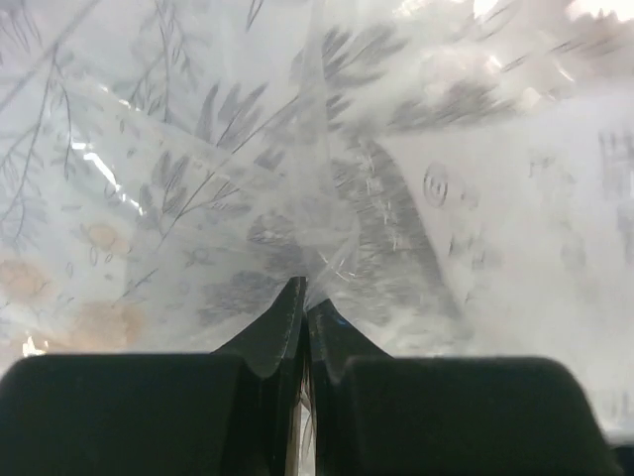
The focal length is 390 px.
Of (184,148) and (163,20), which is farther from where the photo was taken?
(184,148)

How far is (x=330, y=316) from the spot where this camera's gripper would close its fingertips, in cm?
4.6

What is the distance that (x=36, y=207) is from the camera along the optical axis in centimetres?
13.7

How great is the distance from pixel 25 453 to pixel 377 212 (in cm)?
12.8

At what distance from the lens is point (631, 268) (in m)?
0.170

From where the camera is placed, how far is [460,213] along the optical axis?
14.7cm

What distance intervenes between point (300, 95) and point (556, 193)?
0.102 metres

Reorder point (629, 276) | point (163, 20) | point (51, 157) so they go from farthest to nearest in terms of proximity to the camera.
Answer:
1. point (629, 276)
2. point (51, 157)
3. point (163, 20)

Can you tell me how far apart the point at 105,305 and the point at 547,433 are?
0.174 metres

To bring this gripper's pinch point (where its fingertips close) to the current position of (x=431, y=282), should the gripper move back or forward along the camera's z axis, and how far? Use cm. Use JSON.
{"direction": "forward", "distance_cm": 1.9}

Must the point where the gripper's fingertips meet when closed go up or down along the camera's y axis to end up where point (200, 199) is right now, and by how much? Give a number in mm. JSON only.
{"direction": "up", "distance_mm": 33}

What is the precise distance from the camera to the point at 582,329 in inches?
7.62

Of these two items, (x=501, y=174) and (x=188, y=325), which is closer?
(x=501, y=174)

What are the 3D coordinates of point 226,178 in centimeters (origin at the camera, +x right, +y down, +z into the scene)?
(-2.8, -2.2, 13.4)

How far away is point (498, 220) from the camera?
5.89 inches

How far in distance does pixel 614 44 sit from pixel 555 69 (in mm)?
17

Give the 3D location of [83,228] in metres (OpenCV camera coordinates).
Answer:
(-0.084, -0.005, 0.143)

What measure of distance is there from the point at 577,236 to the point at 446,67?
0.311 feet

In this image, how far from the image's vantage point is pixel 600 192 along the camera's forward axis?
0.145 m

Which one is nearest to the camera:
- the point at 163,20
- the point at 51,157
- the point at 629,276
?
the point at 163,20

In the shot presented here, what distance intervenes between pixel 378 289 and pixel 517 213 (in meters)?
0.062

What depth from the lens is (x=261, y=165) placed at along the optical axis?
0.430 feet

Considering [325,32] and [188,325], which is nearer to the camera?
[325,32]

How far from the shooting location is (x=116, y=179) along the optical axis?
0.433ft

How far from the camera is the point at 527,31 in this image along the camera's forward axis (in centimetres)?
11.0

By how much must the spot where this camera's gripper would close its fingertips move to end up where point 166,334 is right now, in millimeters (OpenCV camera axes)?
(-64, 25, 30)

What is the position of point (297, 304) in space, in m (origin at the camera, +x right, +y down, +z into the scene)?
(-0.003, 0.018, 0.114)
